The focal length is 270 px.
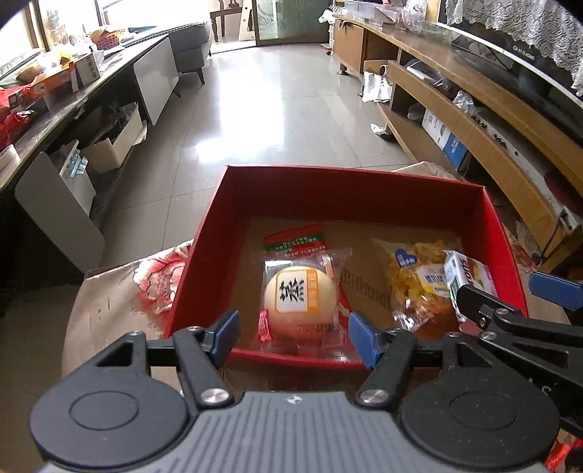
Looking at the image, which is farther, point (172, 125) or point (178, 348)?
point (172, 125)

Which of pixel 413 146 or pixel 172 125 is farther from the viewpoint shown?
pixel 172 125

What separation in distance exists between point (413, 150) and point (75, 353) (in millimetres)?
813

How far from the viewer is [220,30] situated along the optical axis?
2.325 metres

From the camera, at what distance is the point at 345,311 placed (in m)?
0.235

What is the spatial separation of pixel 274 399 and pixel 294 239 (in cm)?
23.1

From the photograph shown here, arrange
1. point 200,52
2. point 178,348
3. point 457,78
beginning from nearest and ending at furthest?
point 178,348 → point 457,78 → point 200,52

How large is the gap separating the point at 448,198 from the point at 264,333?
229 mm

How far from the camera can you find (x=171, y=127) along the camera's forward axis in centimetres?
101.2

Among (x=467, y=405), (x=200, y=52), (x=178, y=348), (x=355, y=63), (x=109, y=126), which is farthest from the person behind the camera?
(x=200, y=52)

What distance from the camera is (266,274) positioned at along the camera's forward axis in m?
0.216

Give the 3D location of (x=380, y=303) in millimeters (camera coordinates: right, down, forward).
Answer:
(81, 48, 244)

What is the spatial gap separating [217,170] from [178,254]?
0.595 m

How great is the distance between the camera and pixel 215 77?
4.571 ft

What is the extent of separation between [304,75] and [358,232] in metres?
1.448

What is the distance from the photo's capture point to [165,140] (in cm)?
94.9

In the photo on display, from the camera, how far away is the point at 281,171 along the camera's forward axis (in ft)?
0.852

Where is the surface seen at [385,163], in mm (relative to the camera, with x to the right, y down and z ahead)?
(293, -285, 802)

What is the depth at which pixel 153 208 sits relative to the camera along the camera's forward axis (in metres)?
0.719

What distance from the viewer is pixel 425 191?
0.253 meters

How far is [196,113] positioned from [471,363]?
1.318 metres

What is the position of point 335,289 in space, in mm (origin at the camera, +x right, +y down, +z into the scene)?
(30, 27, 199)

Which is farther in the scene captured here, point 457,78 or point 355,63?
point 355,63
